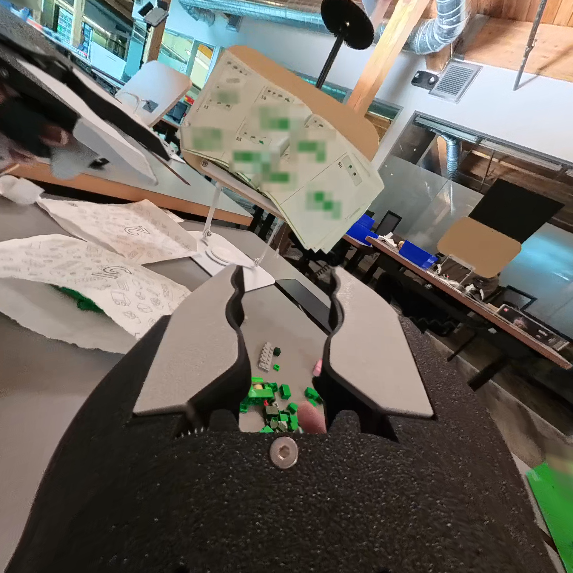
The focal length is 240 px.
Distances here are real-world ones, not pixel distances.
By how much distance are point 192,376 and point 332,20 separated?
2456 millimetres

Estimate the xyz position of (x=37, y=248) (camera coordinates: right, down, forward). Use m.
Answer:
(-0.289, -0.044, 0.279)

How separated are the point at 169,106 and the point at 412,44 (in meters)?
3.193

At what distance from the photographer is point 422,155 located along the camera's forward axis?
140.58 inches

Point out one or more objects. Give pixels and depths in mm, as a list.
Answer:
- grey brick [266, 356]: 347 mm

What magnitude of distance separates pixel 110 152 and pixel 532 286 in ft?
13.230

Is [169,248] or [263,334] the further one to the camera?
[169,248]

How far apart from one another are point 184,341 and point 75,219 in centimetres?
44.8

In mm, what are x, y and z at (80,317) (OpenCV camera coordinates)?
(-223, 33, 259)

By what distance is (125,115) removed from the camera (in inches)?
8.96

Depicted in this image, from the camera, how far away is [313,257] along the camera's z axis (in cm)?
243.6

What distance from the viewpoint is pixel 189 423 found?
6.2 cm

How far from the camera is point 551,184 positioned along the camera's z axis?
276.3 cm

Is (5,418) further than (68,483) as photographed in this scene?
Yes

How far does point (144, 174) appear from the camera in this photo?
0.191 meters

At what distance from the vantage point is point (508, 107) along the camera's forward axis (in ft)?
9.185

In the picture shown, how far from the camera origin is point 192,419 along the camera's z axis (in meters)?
0.062

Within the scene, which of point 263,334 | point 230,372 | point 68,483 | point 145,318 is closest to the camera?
point 68,483
